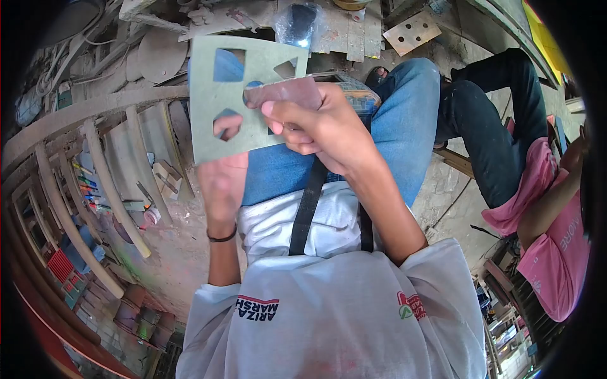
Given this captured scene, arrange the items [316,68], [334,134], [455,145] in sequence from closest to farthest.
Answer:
[334,134], [316,68], [455,145]

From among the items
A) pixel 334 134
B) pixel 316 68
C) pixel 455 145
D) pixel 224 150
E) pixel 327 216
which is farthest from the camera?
pixel 455 145

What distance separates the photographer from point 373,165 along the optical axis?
6.79 inches

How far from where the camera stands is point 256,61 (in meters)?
0.153

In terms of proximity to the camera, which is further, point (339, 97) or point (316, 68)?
point (316, 68)

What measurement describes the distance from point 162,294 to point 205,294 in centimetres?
240.9

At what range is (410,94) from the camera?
283 millimetres

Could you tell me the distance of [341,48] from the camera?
425mm

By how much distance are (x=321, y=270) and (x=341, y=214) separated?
8.6 cm

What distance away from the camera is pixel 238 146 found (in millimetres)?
190

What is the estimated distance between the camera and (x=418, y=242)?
23.6 cm

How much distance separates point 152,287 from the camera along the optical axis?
1735 mm

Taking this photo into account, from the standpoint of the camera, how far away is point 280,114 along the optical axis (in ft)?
0.510

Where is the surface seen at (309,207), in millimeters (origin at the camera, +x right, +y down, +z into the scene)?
(15, 18, 278)

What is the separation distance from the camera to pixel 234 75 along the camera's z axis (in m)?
0.146

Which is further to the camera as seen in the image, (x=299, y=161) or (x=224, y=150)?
(x=299, y=161)

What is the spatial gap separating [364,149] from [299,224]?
0.494 ft

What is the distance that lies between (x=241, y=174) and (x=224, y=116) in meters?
0.094

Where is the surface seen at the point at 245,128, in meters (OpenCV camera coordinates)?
(-0.055, -0.068, 0.186)

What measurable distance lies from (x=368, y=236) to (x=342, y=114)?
0.206 meters

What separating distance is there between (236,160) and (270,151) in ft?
0.256

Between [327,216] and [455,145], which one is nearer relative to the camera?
[327,216]

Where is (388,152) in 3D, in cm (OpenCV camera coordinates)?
(15.3, -7.2, 30.5)
